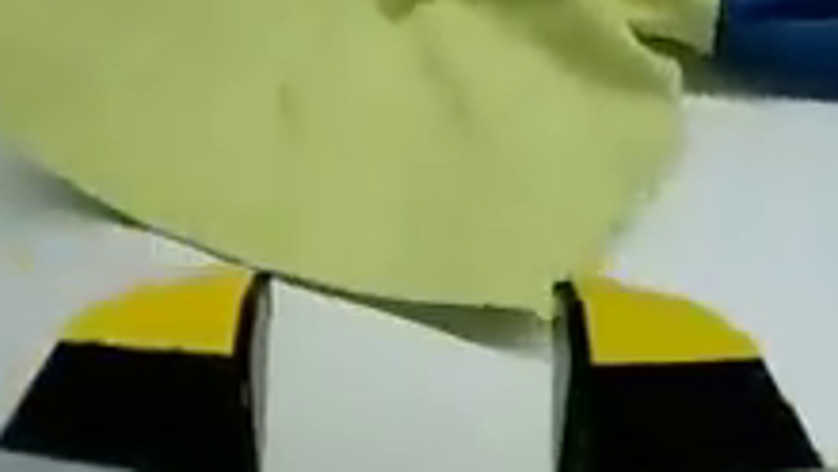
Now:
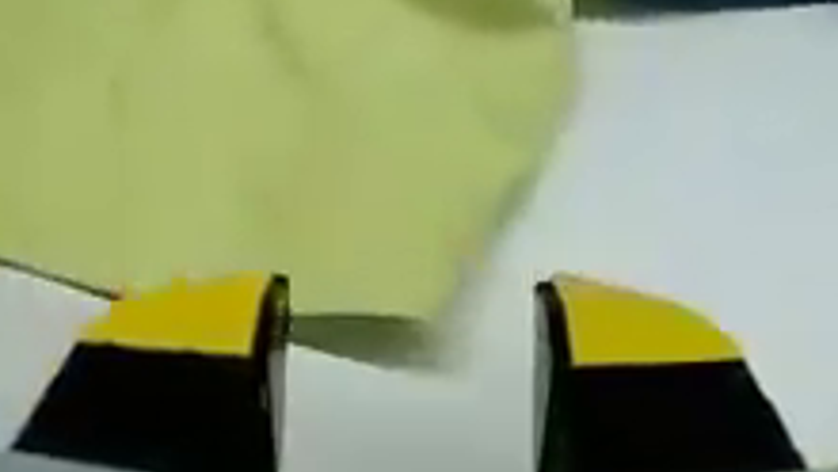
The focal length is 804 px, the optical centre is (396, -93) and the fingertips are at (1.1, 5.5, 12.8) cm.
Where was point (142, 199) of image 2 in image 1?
[304, 199]
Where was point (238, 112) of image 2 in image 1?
[397, 135]
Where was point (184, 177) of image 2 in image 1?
[345, 184]
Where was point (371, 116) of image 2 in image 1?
[513, 151]
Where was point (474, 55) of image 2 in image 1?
[602, 111]
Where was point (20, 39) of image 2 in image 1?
[197, 44]
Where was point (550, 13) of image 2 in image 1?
[665, 84]
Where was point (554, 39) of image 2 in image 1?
[665, 106]
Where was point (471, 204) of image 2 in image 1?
[589, 233]
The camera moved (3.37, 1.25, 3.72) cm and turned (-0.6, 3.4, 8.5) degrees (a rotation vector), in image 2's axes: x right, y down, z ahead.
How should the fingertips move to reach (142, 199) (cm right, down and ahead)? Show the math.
Match in image 1: (304, 199)
Lens distortion: too large to triangulate
Depth by eye ≈ 17.1 cm
Right of the camera ≈ -5.9 cm
Down from the camera ≈ 6.8 cm
Offset = (right, down, depth) − fingertips = (-5.9, 6.8, 17.1) − (1.1, 5.5, 12.8) = (-7.0, 1.3, 4.3) cm
If I closed now, would that point be between the fingertips? no
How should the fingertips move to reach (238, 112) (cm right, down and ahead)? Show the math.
Match in image 1: (397, 135)
Lens distortion: small
With the camera's turn undone = (397, 135) rotated by (0.6, -3.4, -8.5) degrees = (383, 127)
Parallax in x = 383 − 238 = 145 px
Pixels from centre = 383 − 396 = -13 px
Depth = (focal length × move right − pixels from centre × move ahead) / parallax = (804 × 3.37 − (-13) × 3.72) / 145 = (2709.48 − (-48.36)) / 145 = 2757.84 / 145 = 19.0 cm
Right of the camera ≈ -3.9 cm
Down from the camera ≈ 5.0 cm
Offset = (right, down, depth) − fingertips = (-3.9, 5.0, 19.0) − (1.1, 5.5, 12.8) = (-5.0, -0.5, 6.2) cm
If I closed now, would that point be between the fingertips? no
